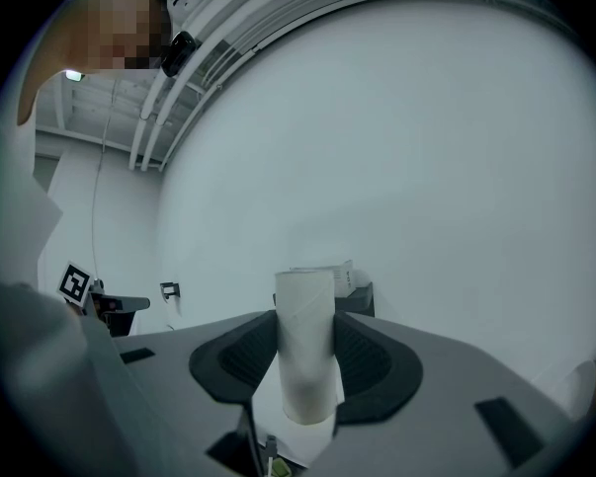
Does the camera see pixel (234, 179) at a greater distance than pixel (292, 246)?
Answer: Yes
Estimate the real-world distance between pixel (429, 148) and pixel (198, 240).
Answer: Around 88.7 centimetres
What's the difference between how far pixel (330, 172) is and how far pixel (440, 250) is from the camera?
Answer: Around 11.7 centimetres
